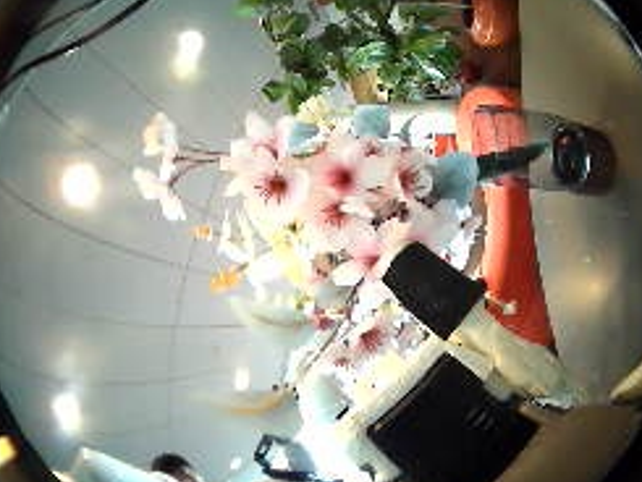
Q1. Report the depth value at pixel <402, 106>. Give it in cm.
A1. 245 cm

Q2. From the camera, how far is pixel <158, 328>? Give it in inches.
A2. 58 in

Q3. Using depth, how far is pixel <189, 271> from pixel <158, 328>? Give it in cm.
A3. 67 cm

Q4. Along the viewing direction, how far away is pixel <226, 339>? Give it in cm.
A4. 228 cm

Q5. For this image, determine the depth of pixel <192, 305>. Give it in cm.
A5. 186 cm

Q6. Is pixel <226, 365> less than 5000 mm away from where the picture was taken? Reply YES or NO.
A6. YES

